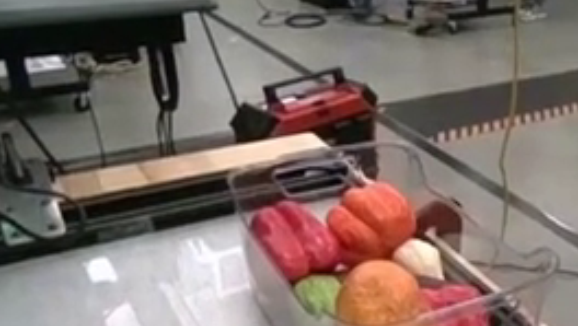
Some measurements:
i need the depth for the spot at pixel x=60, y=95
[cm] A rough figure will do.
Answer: It's 311 cm away.
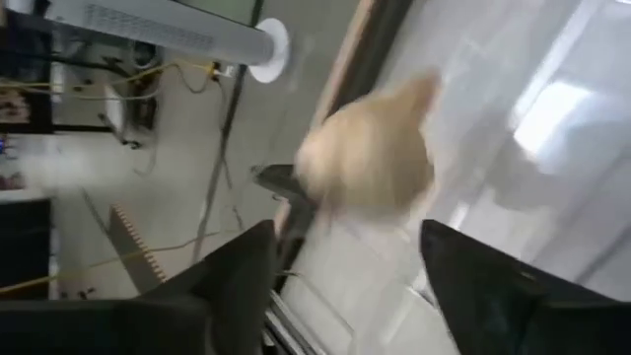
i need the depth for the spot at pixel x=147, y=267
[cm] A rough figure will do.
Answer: It's 297 cm away.
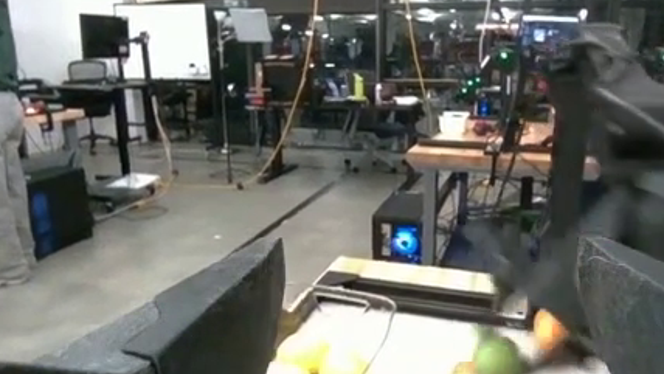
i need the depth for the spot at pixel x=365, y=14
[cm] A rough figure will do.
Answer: It's 490 cm away.
